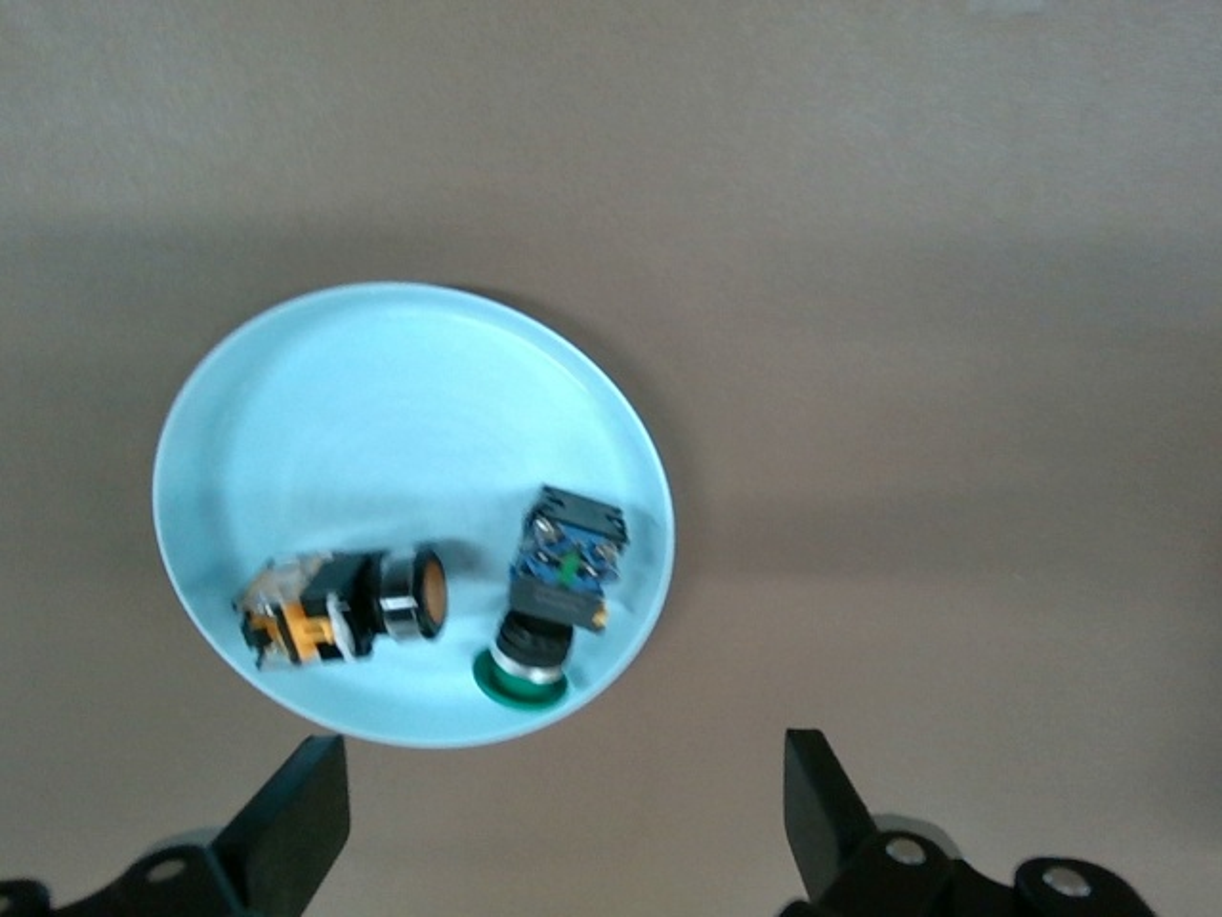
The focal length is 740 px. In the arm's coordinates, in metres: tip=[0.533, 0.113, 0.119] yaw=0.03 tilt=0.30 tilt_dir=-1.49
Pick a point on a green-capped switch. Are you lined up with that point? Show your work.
Green-capped switch: pixel (550, 597)
Going straight down, the gripper lands at: (582, 536)
Gap right in the picture ≈ -0.012 m
Gap up in the picture ≈ -0.022 m
Picture right, in the arm's axes = (cos(yaw), sin(yaw)) = (cos(0.03), sin(0.03)) = (1.000, 0.030)
Picture up, in the arm's axes = (-sin(yaw), cos(yaw)) = (-0.030, 1.000)
Move = gap right * picture right + gap up * picture up = -0.012 * (1.000, 0.030) + (-0.022) * (-0.030, 1.000) = (-0.011, -0.022) m
Target = tip + move = (0.533, 0.113) + (-0.011, -0.022) = (0.522, 0.091) m
Distance to move = sqrt((-0.011)^2 + (-0.022)^2) = 0.025 m
Lined up (within 0.02 m)? 0.025 >= 0.02, so no
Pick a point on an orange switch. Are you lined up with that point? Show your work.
Orange switch: pixel (346, 608)
Going straight down, the gripper lands at: (582, 536)
Gap right in the picture ≈ -0.082 m
Gap up in the picture ≈ -0.019 m
Picture right, in the arm's axes = (cos(yaw), sin(yaw)) = (cos(0.03), sin(0.03)) = (1.000, 0.030)
Picture up, in the arm's axes = (-sin(yaw), cos(yaw)) = (-0.030, 1.000)
Move = gap right * picture right + gap up * picture up = -0.082 * (1.000, 0.030) + (-0.019) * (-0.030, 1.000) = (-0.081, -0.021) m
Target = tip + move = (0.533, 0.113) + (-0.081, -0.021) = (0.452, 0.092) m
Distance to move = sqrt((-0.081)^2 + (-0.021)^2) = 0.084 m
Lined up (within 0.02 m)? 0.084 >= 0.02, so no
